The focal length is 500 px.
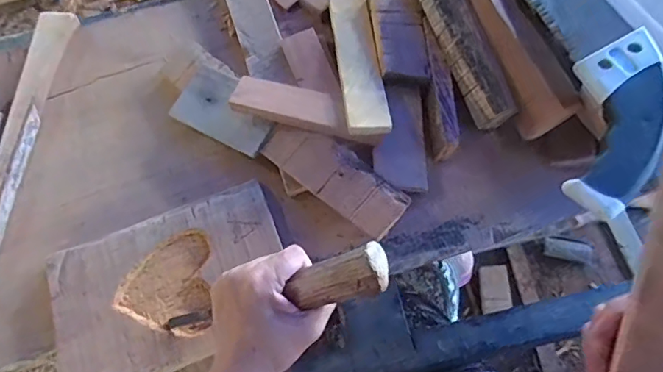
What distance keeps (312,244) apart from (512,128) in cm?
22.3

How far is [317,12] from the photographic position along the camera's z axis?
607 millimetres

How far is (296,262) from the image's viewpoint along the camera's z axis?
38.0cm

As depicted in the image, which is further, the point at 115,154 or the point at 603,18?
the point at 115,154

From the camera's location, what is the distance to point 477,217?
1.598 feet

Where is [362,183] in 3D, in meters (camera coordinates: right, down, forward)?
(0.029, -0.002, 0.478)

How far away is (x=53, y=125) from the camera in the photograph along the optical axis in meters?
0.57

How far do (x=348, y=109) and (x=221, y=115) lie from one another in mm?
139

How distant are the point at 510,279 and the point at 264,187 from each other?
0.79 meters

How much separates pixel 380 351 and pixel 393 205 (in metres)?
0.13

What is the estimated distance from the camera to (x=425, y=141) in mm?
517

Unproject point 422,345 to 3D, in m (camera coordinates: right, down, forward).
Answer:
(0.082, 0.144, 0.448)

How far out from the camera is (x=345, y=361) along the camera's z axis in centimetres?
45.1

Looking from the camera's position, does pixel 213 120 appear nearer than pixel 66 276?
No

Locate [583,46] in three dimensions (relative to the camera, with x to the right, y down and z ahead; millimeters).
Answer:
(218, -120, 444)

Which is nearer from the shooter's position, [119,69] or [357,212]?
[357,212]

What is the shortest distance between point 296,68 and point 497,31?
0.21 m

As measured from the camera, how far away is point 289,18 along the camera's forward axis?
619 mm

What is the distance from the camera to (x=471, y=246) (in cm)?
47.6

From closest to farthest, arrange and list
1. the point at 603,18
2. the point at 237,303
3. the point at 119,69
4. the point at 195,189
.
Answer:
the point at 237,303
the point at 603,18
the point at 195,189
the point at 119,69

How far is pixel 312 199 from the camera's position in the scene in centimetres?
50.6

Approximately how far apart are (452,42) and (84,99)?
419 mm

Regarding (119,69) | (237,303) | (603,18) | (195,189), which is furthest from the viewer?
(119,69)
